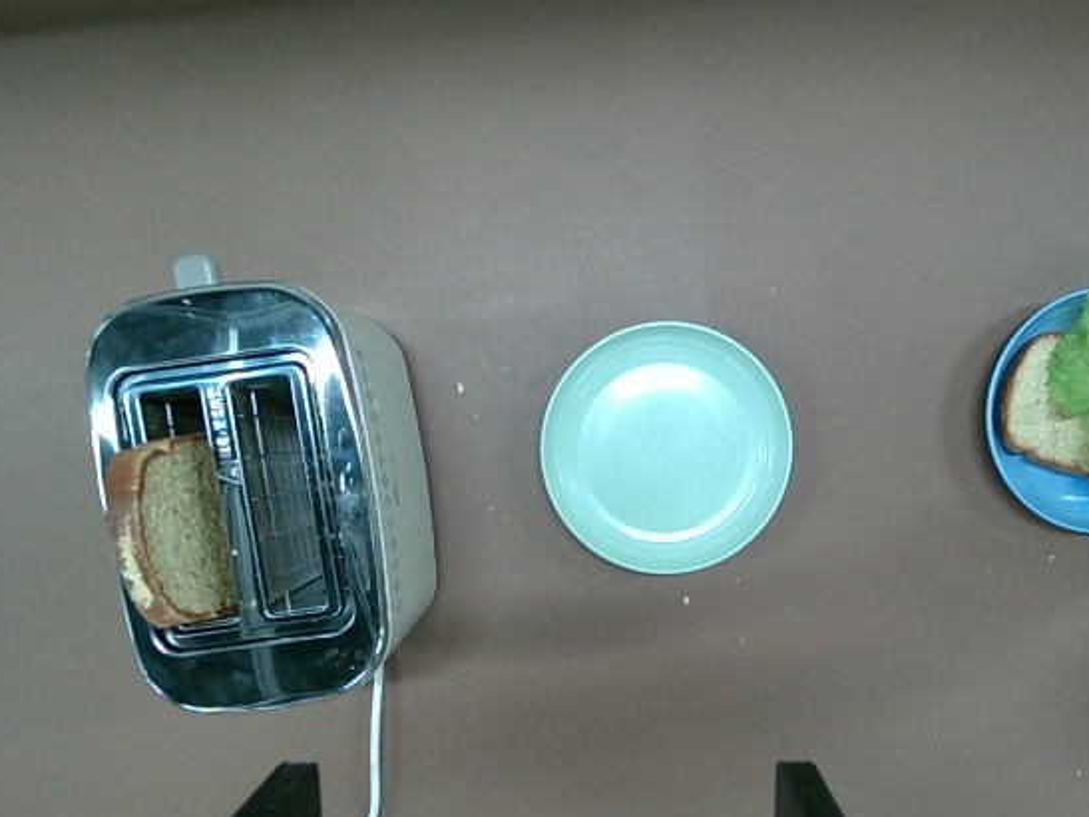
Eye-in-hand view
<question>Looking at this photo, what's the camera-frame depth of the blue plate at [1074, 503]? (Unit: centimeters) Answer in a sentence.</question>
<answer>The blue plate at [1074, 503] appears at a camera distance of 63.2 cm.</answer>
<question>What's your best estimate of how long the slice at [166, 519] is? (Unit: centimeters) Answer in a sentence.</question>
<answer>The object referred to as the slice at [166, 519] is roughly 10.0 cm long.</answer>
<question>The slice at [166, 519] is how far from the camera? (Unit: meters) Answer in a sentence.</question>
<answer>The slice at [166, 519] has a depth from the camera of 0.417 m.</answer>
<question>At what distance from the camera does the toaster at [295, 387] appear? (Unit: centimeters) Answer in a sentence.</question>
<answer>Relative to the camera, the toaster at [295, 387] sits at a depth of 43.5 cm.</answer>
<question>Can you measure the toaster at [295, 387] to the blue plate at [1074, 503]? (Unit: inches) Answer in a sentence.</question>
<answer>Taking depth into account, the toaster at [295, 387] and the blue plate at [1074, 503] are 23.7 in apart.</answer>
